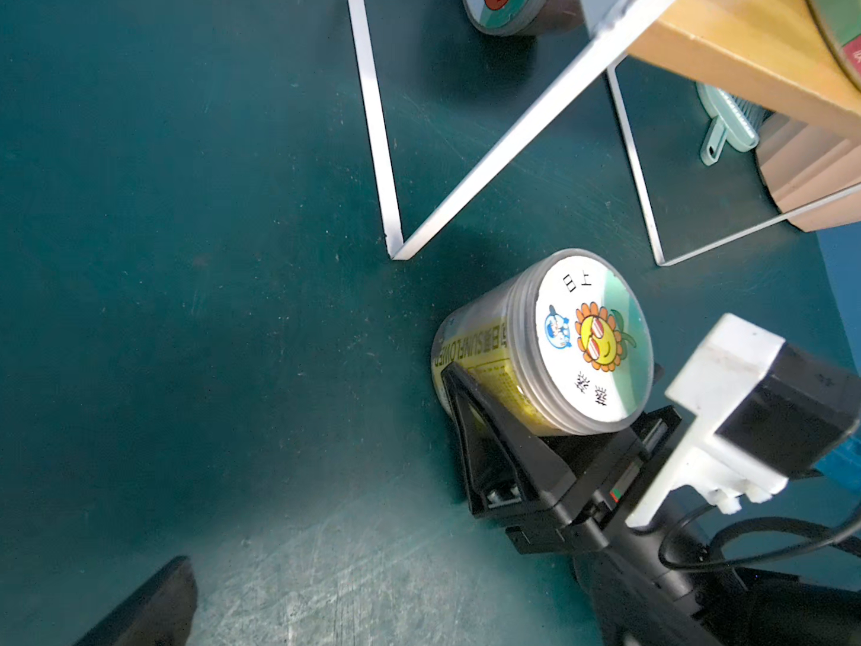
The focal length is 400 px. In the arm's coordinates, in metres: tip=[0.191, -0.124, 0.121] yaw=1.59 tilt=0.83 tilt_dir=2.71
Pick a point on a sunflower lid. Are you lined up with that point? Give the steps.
Sunflower lid: pixel (593, 337)
Where the gripper would land if lowered straight down: (299, 498)
Offset right in the picture ~ 0.107 m
Offset up in the picture ~ 0.065 m
Picture right, in the arm's axes = (cos(yaw), sin(yaw)) = (cos(1.59), sin(1.59)) = (-0.019, 1.000)
Picture up, in the arm's axes = (-sin(yaw), cos(yaw)) = (-1.000, -0.019)
Move = offset right * picture right + offset up * picture up = 0.107 * (-0.019, 1.000) + 0.065 * (-1.000, -0.019) = (-0.067, 0.106) m
Goal = tip + move = (0.191, -0.124) + (-0.067, 0.106) = (0.124, -0.018) m
Distance to move = sqrt((-0.067)**2 + 0.106**2) = 0.125 m
Lined up (within 0.02 m)? 0.125 >= 0.02, so no
